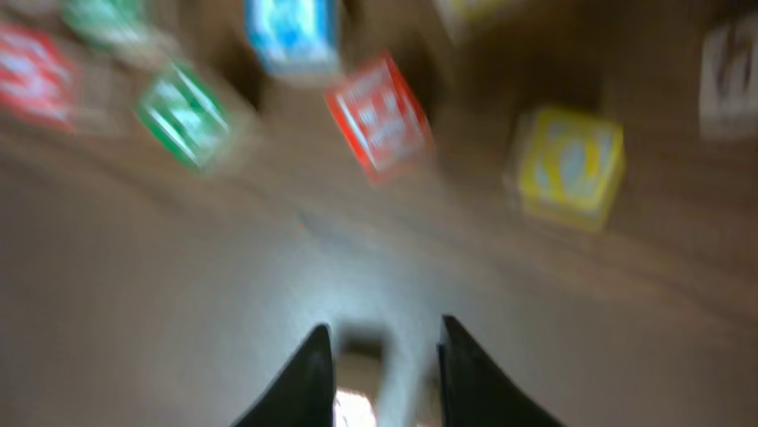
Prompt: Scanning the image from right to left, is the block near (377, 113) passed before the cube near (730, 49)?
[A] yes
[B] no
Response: [B]

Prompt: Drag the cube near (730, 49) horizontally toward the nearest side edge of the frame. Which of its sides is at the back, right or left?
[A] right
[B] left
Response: [B]

